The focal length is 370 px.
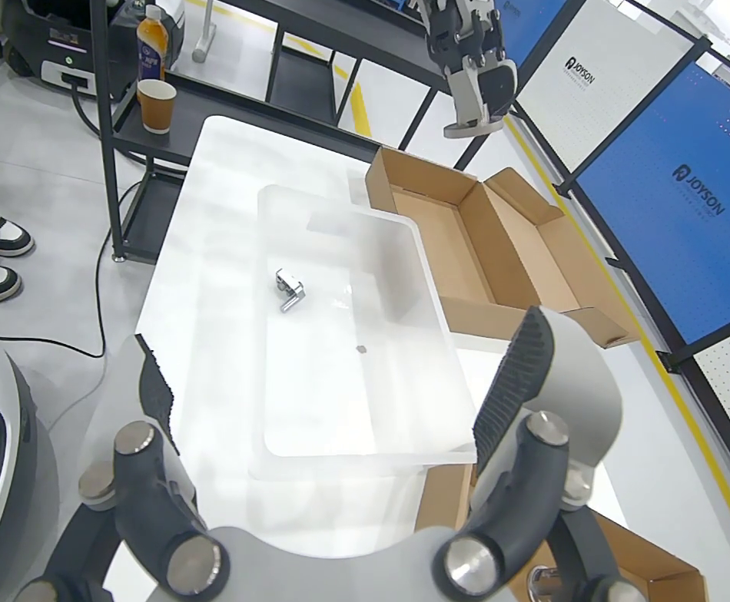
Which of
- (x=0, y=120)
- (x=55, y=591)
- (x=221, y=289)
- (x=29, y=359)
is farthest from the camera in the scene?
(x=0, y=120)

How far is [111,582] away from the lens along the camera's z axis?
8.88 inches

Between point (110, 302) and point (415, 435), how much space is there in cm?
109.0

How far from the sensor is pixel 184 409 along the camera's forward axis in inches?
12.07

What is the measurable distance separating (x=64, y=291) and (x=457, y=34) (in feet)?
4.061

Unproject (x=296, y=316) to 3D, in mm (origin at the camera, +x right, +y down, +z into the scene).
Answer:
(-78, 20, 405)

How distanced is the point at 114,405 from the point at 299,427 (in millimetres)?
270

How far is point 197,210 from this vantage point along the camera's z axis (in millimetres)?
432

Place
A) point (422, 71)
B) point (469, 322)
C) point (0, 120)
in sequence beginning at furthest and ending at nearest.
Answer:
1. point (0, 120)
2. point (422, 71)
3. point (469, 322)

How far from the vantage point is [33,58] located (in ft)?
4.212

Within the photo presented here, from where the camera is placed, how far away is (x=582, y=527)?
0.247 ft

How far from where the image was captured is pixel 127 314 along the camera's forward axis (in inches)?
42.57

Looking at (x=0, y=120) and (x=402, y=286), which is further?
(x=0, y=120)

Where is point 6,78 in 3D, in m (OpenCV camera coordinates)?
(-1.470, -0.907, 1.325)

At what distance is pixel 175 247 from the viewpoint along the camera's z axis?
38.8cm

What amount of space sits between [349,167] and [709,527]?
5.468ft

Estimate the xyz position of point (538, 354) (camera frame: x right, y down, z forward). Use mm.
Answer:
(40, 13, 87)

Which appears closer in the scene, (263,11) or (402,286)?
(402,286)

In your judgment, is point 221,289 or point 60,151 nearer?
point 221,289

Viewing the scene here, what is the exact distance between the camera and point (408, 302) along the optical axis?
0.426 m

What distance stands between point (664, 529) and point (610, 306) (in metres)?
1.007

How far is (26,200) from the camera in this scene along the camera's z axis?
3.670 feet

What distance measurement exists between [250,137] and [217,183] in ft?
0.467
